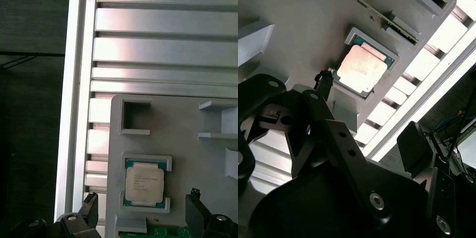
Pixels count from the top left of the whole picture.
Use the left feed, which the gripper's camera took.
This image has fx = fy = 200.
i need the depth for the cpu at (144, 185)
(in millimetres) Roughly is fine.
220 mm
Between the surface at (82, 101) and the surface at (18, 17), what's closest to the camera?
the surface at (82, 101)
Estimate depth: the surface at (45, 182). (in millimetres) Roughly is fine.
1108 mm
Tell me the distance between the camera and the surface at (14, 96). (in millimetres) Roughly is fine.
1164 mm
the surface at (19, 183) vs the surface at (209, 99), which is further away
the surface at (19, 183)
